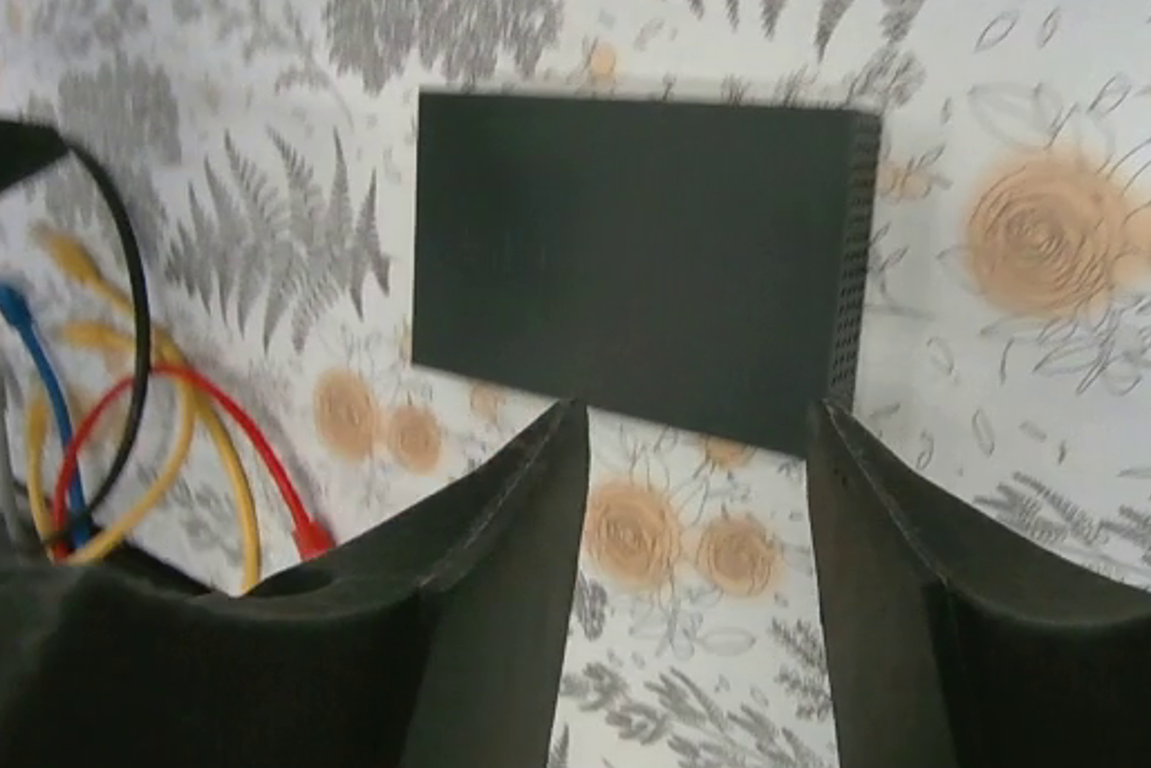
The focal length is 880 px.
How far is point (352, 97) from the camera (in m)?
0.352
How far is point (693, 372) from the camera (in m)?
0.263
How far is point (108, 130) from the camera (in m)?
0.435
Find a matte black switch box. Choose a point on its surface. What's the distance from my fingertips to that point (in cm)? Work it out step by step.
Where the fingertips would meet: at (695, 421), depth ≈ 14.9 cm
Matte black switch box: at (646, 258), depth ≈ 26.6 cm
Forward = object depth − fingertip depth = 26.6 − 14.9 = 11.7 cm
Right of the fingertips ≈ -1.6 cm
Down from the fingertips ≈ -3.4 cm
Distance = √(forward² + right² + down²) = √(11.7² + (-1.6)² + (-3.4)²) = 12.3 cm
